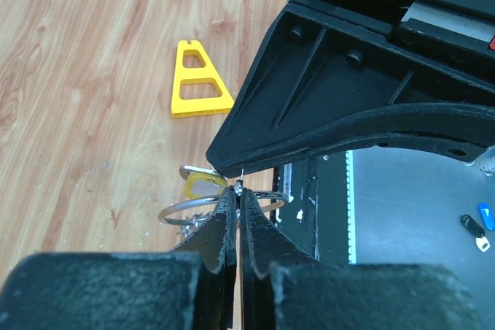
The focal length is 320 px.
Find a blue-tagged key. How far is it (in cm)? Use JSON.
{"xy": [487, 215], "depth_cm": 55.9}
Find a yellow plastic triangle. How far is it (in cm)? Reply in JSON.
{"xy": [198, 81], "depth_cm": 48.3}
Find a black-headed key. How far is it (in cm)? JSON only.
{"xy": [472, 227], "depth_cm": 53.8}
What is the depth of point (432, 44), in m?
0.11
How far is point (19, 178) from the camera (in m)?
0.38
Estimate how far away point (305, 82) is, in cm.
14.1
